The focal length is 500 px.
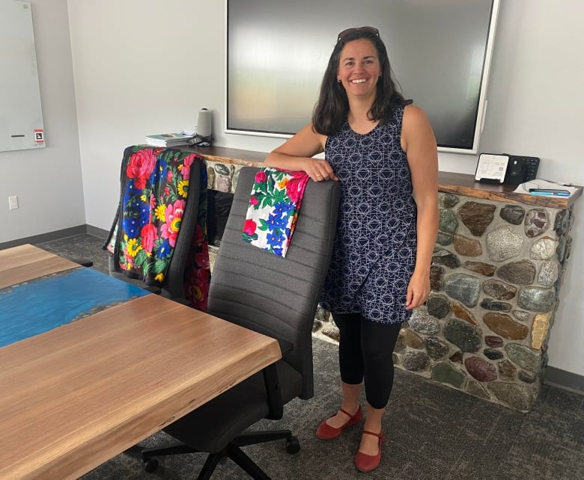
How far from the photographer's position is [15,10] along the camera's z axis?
3.79m

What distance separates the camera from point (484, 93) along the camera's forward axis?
7.35 feet

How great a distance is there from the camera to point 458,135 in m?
2.37

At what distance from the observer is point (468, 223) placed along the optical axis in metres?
2.22

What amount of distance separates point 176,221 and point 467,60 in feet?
4.87

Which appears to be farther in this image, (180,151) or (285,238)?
(180,151)

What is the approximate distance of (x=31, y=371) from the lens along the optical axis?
110cm

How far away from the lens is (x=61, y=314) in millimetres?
1380

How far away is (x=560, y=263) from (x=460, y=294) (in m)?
0.44

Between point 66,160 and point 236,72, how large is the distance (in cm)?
211

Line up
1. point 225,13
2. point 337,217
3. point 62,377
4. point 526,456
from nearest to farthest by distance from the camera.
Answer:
point 62,377, point 337,217, point 526,456, point 225,13

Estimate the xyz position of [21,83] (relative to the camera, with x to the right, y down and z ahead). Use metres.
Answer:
(-2.13, -1.24, 3.93)

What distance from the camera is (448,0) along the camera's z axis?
225 centimetres

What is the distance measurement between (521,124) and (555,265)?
0.67 metres

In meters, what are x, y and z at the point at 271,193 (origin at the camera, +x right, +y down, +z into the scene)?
(-0.07, -0.15, 1.65)

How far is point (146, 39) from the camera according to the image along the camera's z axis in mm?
3662

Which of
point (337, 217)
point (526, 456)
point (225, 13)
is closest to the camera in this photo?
point (337, 217)

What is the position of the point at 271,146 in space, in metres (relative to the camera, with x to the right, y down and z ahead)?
(-0.13, -0.59, 3.16)

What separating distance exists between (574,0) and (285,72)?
1464mm

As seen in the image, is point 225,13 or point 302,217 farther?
point 225,13

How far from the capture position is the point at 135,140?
3.97m

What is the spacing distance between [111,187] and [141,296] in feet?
10.1
